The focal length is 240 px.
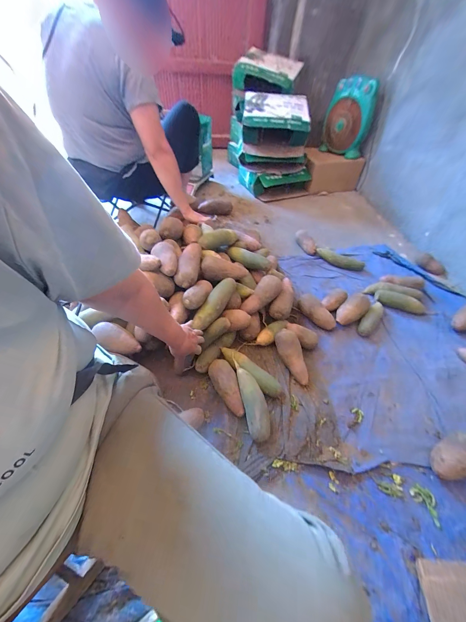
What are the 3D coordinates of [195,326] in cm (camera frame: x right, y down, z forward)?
(-10.5, 4.3, 67.8)

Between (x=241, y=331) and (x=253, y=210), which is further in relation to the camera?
(x=253, y=210)

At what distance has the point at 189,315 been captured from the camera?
69.6cm

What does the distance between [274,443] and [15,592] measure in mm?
511

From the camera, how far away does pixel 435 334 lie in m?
0.833

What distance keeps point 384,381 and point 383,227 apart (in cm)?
89.1

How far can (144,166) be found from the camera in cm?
87.3

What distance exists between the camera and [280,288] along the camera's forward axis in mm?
824

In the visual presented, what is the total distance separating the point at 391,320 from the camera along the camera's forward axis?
87.0cm

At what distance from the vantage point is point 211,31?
3.703ft

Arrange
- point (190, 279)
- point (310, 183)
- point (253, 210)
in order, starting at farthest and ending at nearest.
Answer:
1. point (310, 183)
2. point (253, 210)
3. point (190, 279)

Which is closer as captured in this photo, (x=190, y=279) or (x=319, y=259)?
(x=190, y=279)

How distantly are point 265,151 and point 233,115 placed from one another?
382 millimetres

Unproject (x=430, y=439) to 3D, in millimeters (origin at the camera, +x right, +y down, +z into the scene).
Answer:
(514, 335, 629)

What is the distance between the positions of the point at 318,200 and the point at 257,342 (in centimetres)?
105.7

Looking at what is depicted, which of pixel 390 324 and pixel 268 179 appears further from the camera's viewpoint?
pixel 268 179

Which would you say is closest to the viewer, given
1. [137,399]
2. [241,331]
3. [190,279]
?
[137,399]

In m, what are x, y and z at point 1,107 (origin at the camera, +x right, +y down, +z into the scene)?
(-0.117, -0.102, 0.122)

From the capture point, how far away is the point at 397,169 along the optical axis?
1.183 m

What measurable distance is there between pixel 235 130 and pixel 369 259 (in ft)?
3.577

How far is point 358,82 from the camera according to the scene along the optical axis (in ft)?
3.723

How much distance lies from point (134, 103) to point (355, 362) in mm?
1034

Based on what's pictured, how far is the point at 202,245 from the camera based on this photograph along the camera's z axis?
828mm
